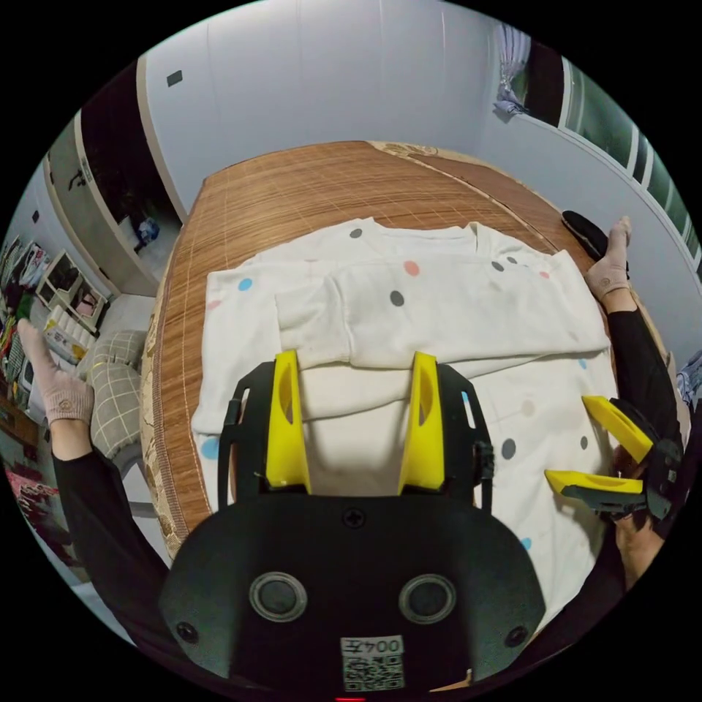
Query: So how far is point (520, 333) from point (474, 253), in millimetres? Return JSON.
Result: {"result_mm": 204}
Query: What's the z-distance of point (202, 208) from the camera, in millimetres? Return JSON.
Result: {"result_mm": 507}
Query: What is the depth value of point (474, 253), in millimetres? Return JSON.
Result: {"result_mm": 356}
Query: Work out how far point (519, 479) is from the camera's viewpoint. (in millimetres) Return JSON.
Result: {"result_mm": 175}
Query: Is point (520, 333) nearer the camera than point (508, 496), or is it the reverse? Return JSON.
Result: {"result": "point (508, 496)"}
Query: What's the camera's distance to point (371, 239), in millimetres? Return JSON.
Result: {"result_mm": 349}
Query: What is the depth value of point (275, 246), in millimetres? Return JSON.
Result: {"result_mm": 320}
